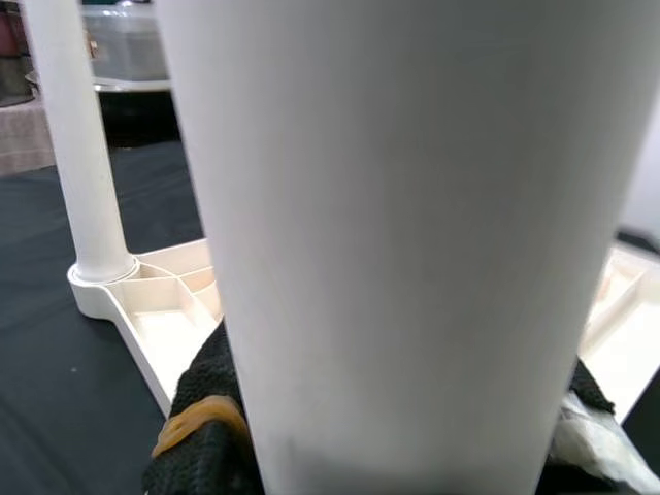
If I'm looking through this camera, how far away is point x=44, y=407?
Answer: 21.7 centimetres
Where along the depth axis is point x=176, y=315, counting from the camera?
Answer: 28.2 centimetres
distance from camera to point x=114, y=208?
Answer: 28.1 centimetres
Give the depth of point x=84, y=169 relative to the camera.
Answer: 25.7 centimetres
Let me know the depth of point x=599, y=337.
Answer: 29.1 centimetres
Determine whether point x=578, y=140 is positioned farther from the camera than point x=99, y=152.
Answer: No
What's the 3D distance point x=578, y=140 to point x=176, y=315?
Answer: 27.9 centimetres
